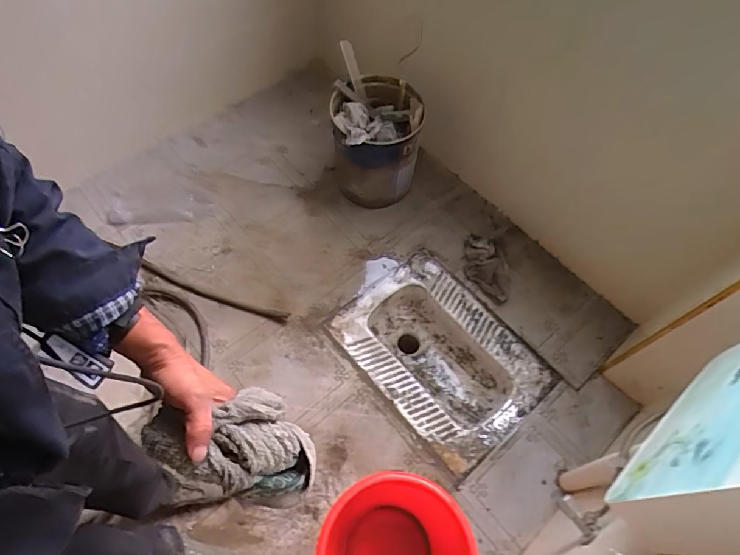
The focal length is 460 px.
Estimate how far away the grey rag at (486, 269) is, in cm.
146.0
